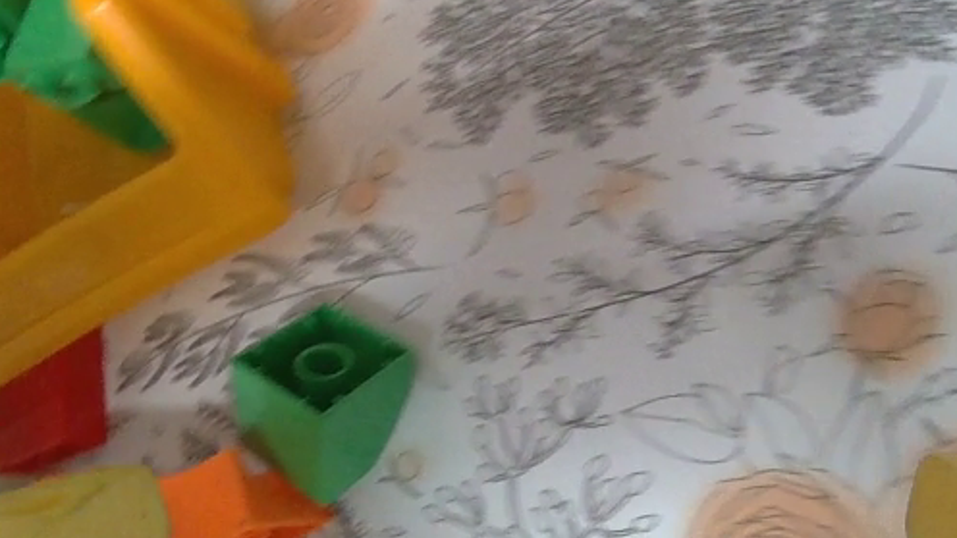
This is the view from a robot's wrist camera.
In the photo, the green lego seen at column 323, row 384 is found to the left of the gripper.
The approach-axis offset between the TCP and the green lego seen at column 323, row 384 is 2.9 inches.
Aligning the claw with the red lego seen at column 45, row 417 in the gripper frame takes 5.5 inches to the left and 2.9 inches down.
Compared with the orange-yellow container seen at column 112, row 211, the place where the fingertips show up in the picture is lower.
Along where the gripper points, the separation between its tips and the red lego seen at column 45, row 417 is 4.0 inches.
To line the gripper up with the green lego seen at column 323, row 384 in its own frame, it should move 1.9 inches to the left and 1.6 inches down.
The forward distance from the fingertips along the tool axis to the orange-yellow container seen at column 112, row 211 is 4.1 inches.
